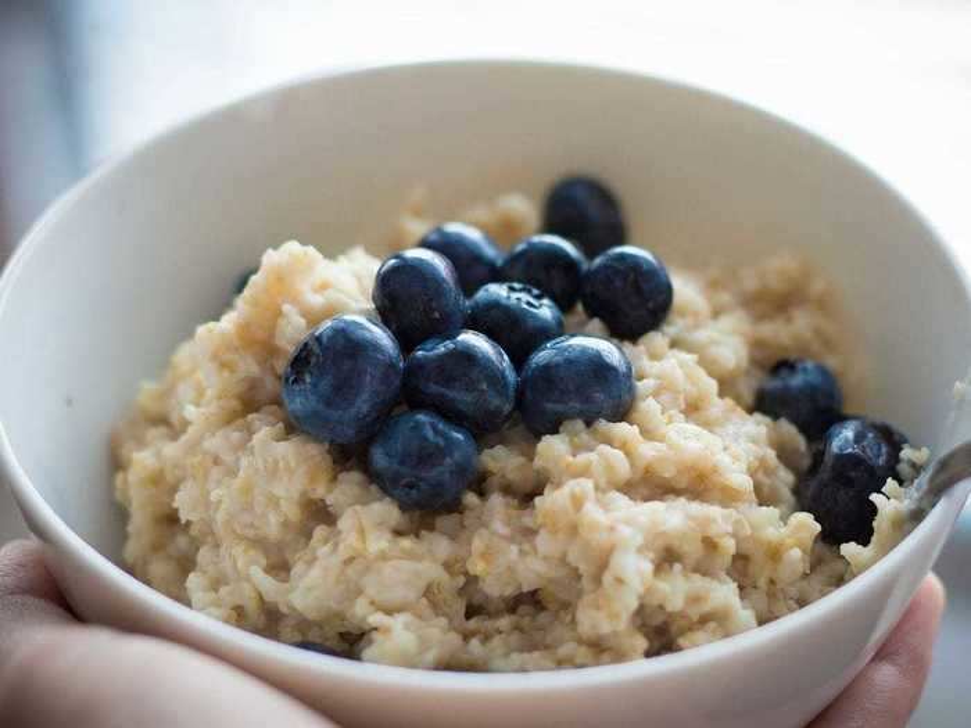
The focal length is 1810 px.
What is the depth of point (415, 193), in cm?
29.2
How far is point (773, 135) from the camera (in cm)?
28.0
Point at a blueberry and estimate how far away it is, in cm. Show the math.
Pixel: (343, 380)
Edges: (310, 434), (379, 323)
Size in pixels = √((379 - 310)² + (434 - 323)²) = 131 px
Physical size ≈ 1.6 cm
Distance = focal length · physical size / size in pixels = 1810 · 1.6 / 131 = 22.1 cm
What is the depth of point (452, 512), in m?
0.225
